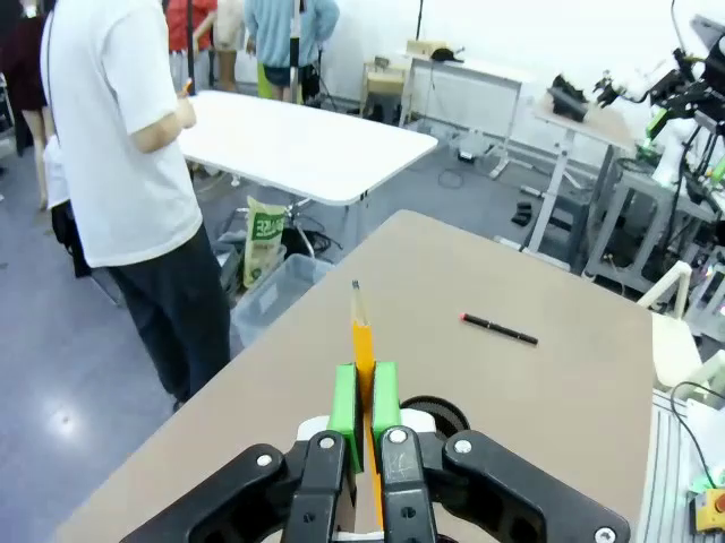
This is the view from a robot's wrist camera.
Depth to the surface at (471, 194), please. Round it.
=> 3.1 m
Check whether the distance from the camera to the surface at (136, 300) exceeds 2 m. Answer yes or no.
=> no
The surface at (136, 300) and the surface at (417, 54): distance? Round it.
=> 2.9 m
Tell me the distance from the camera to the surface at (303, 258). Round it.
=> 2.0 m
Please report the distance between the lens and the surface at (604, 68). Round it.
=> 2.9 m
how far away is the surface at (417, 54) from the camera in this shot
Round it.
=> 3.0 m
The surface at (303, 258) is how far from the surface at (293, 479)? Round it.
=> 1.9 m
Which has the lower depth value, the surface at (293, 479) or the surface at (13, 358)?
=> the surface at (293, 479)
